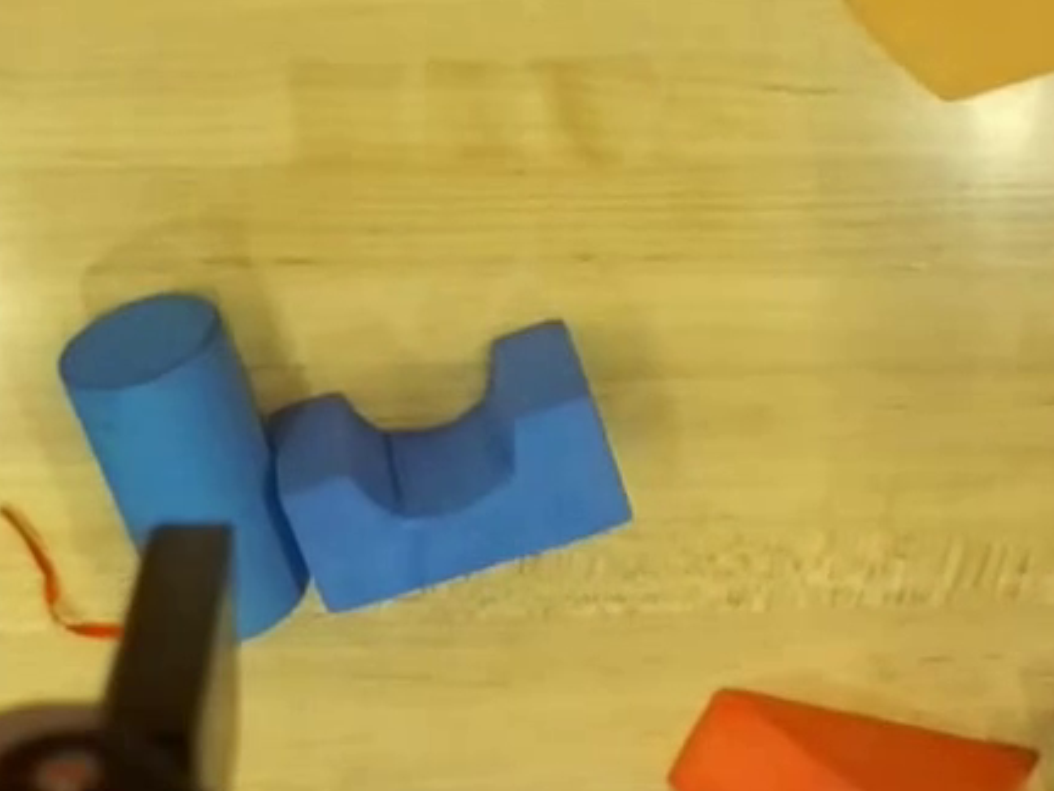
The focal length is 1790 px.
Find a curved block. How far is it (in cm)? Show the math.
Position in the image: (154, 369)
Edges: (121, 305), (265, 629)
Apparent span = sqrt((265 - 121)^2 + (629 - 305)^2) = 355 px
Actual span ≈ 8.3 cm
Distance from the camera = focal length * actual span / apparent span = 1790 * 8.3 / 355 = 41.9 cm
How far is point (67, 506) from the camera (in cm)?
45.2
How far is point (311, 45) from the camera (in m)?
0.393
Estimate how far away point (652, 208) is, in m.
0.420
